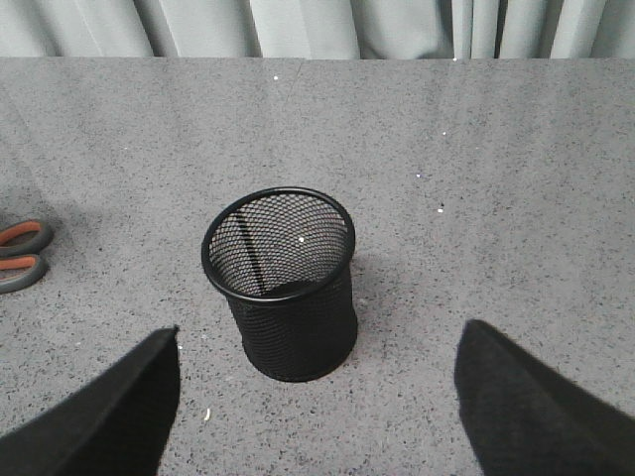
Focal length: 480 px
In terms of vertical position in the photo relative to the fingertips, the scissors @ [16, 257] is further up.
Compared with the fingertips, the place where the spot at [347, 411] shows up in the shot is lower.
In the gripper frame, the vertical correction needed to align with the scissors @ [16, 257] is 98 millimeters down.
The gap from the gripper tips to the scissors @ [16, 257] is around 394 millimeters.
